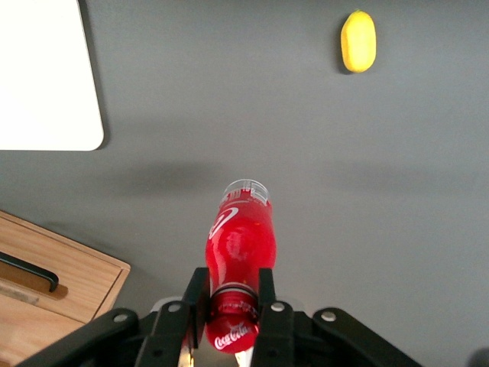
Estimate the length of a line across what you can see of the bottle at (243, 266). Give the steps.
True span ≈ 4.1 cm
Edges: (208, 266), (273, 266)
Span in pixels = 273 − 208 = 65 px
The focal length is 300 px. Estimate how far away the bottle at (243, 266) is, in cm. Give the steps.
Depth = focal length × true span ÷ span in pixels = 300 × 4.1 ÷ 65 = 18.9 cm
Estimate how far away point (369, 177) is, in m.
0.572
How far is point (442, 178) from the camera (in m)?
0.577
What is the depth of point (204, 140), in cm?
53.4
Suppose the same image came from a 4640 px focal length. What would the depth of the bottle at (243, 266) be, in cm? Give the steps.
Depth = focal length × true span ÷ span in pixels = 4640 × 4.1 ÷ 65 = 292.7 cm
